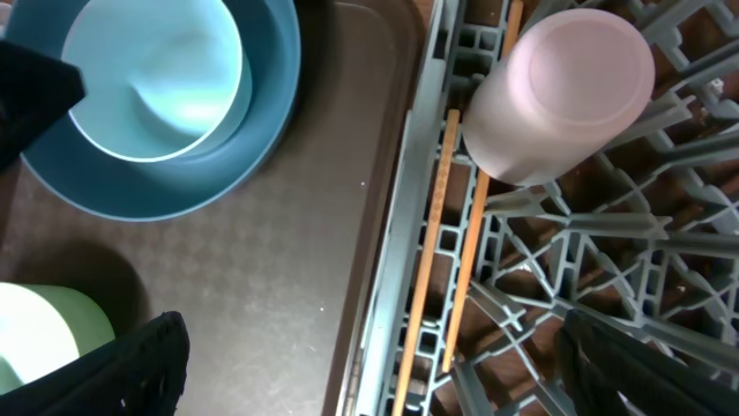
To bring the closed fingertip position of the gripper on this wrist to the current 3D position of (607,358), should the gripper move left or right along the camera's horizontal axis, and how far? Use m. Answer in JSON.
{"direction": "right", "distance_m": 0.047}

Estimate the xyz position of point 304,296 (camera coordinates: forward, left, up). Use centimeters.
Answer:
(26.3, 4.3, -6.3)

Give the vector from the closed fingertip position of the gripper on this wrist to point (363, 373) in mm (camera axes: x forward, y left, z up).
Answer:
(68, 1, -38)

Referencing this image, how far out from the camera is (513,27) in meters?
0.238

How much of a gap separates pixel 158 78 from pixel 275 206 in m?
0.133

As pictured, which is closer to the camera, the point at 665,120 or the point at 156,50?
the point at 665,120

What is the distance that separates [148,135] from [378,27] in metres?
0.185

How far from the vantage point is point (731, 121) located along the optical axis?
225 mm

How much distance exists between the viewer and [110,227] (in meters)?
0.281

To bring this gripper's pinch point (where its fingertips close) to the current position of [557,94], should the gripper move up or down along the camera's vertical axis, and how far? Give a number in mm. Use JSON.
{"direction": "up", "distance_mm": 80}

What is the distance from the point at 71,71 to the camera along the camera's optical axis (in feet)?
0.594

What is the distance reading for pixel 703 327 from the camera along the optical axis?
0.229 metres

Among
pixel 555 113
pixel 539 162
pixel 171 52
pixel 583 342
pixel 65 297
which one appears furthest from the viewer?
pixel 171 52

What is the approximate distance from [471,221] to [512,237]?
0.028 m

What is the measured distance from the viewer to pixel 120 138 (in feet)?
0.831

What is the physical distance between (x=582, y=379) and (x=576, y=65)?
0.403 feet

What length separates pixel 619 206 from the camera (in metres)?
0.234

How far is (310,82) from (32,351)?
0.912ft

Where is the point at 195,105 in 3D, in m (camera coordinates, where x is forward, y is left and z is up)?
(0.275, 0.125, 0.074)

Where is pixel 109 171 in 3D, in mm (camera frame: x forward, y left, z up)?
(263, 182, 24)

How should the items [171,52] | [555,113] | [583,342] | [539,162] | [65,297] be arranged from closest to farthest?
[583,342]
[555,113]
[539,162]
[65,297]
[171,52]

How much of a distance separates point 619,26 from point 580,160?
0.058 metres

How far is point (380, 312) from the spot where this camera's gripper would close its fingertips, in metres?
0.069

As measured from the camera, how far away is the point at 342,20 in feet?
0.885

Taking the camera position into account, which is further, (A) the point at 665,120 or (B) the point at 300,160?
(B) the point at 300,160

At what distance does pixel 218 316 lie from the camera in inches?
10.60
